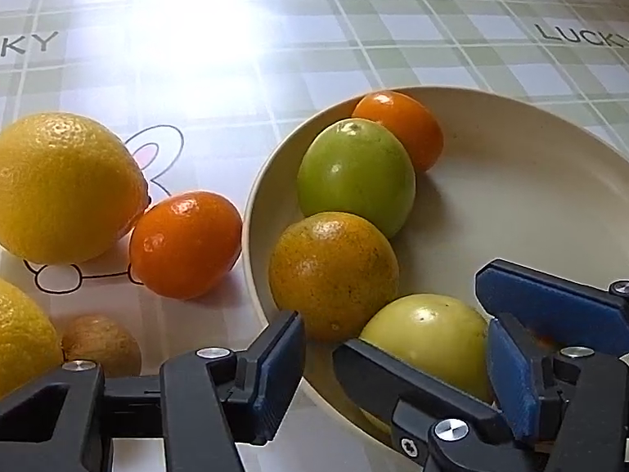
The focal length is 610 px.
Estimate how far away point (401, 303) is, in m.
0.181
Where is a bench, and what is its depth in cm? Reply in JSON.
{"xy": [244, 37], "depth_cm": 34.2}
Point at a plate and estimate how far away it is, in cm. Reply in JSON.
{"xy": [572, 202], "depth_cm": 28.4}
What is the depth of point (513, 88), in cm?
35.9
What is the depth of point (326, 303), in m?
0.190
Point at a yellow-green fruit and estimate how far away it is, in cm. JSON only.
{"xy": [428, 345], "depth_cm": 16.7}
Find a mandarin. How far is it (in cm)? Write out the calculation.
Location: (183, 232)
Edge pixels: (185, 191), (185, 300)
Size in pixels = 300 - 191 = 109 px
Actual size ≈ 3.8 cm
Distance from the camera = focal length · actual size / size in pixels = 610 · 3.8 / 109 = 21.3 cm
